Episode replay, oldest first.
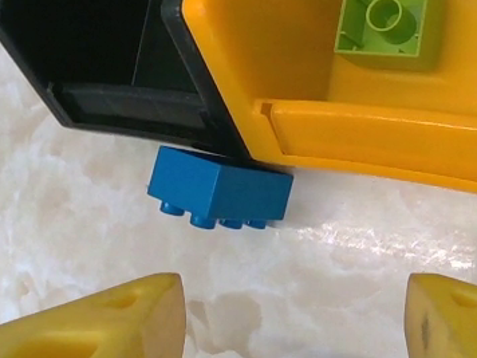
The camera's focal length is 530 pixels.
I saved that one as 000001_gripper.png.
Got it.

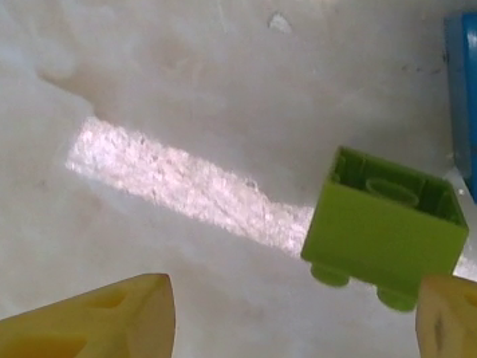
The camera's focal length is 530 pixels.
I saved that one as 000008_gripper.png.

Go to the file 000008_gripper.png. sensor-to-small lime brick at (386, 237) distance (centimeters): 11
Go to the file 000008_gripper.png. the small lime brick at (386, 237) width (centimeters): 3
